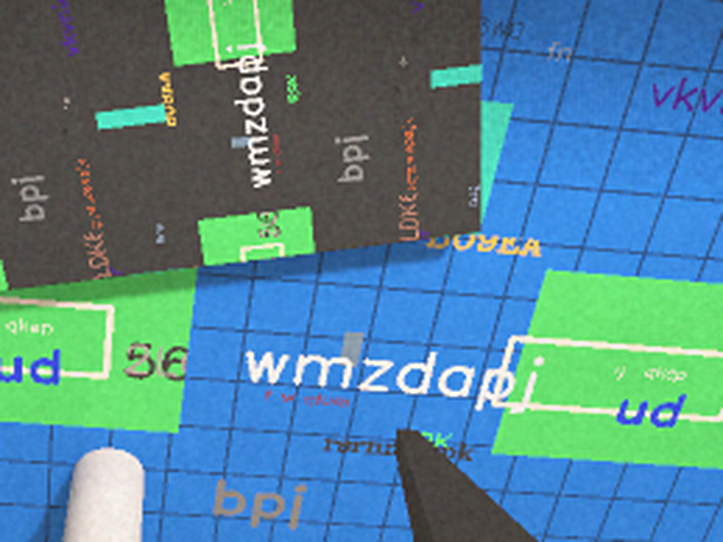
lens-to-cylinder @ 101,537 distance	0.47 m
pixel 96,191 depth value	0.42 m
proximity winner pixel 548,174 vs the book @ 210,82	the book @ 210,82
